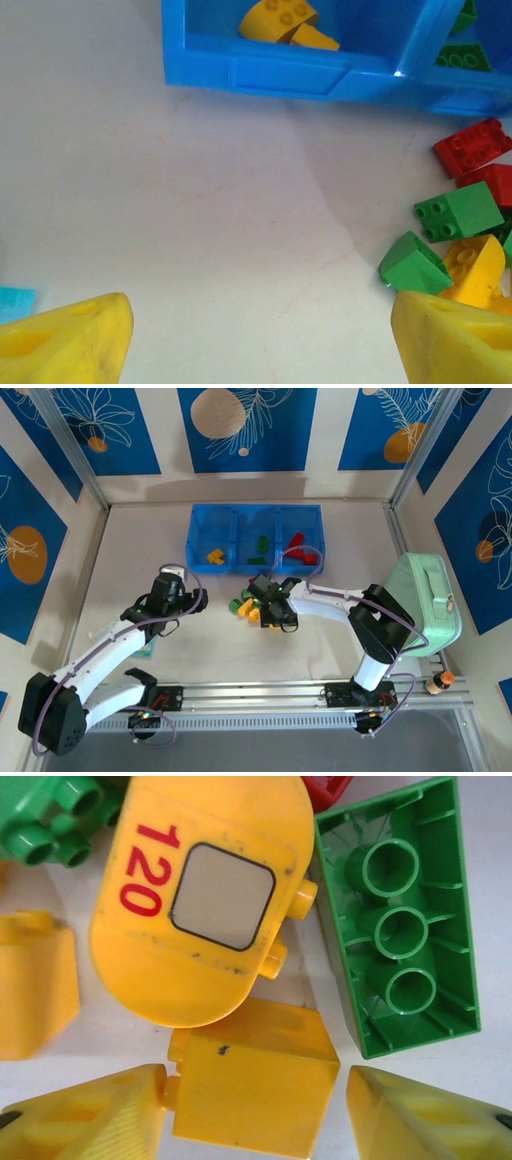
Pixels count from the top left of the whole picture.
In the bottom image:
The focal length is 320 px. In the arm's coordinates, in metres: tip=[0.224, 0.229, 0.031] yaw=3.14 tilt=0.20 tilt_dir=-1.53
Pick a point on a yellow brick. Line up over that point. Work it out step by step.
Yellow brick: pixel (256, 1089)
Going straight down, the gripper lands at: (259, 1080)
Gap right in the picture ≈ 0.000 m
Gap up in the picture ≈ 0.006 m, after correcting for the viewing angle (in raw pixels, the point is below the landing spot)
Picture right, in the arm's axes = (cos(yaw), sin(yaw)) = (cos(3.14), sin(3.14)) = (-1.000, 0.002)
Picture up, in the arm's axes = (-sin(yaw), cos(yaw)) = (-0.002, -1.000)
Move = gap right × picture right + gap up × picture up = 0.000 × (-1.000, 0.002) + 0.006 × (-0.002, -1.000) = (0.000, -0.006) m
Goal = tip + move = (0.224, 0.229) + (0.000, -0.006) = (0.224, 0.223) m
Distance to move = √(0.000² + (-0.006)²) = 0.006 m
Already lined up (within 0.02 m)? 0.006 < 0.02, so yes
